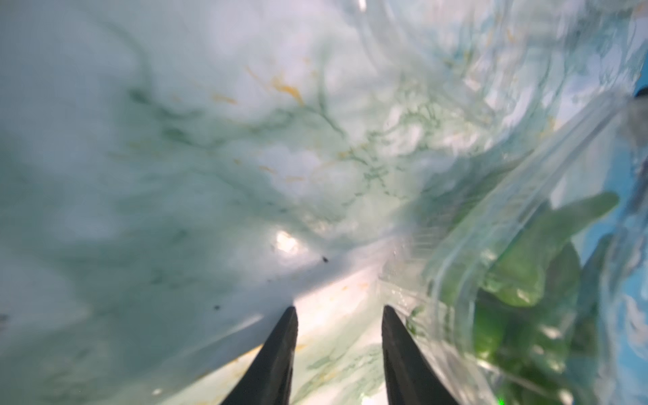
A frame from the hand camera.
I need the actual distance from the spot at (x=376, y=124) to the spot at (x=460, y=63), not the on-screen one.
56 mm
What's the distance from my viewpoint to the spot at (x=218, y=154)?
64 mm
Measure the spot at (x=215, y=384) to the spot at (x=300, y=134), straight line.
92 mm
Which is farther from the spot the photo was taken from, the spot at (x=460, y=63) or the spot at (x=213, y=240)?
The spot at (x=460, y=63)
